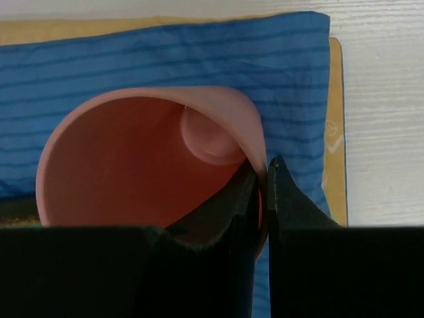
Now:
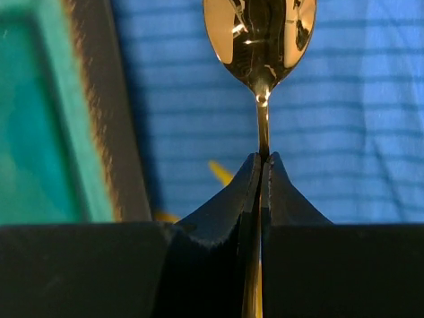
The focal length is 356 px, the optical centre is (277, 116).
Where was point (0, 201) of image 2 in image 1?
out of view
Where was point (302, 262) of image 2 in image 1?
on the gripper
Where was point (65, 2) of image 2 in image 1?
hidden
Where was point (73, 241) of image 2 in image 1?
on the gripper
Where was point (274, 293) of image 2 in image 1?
on the gripper
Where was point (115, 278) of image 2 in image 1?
on the gripper
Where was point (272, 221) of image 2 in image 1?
on the gripper
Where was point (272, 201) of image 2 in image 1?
on the gripper
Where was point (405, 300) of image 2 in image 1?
on the gripper
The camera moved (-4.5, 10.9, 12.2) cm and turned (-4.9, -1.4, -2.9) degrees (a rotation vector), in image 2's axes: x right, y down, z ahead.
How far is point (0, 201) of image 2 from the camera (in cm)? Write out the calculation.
In image 1: out of view, so can't triangulate
Depth ~ 18.5 cm
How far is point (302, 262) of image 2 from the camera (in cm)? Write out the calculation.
In image 1: it moves with the camera, so can't triangulate
Depth ~ 3.1 cm
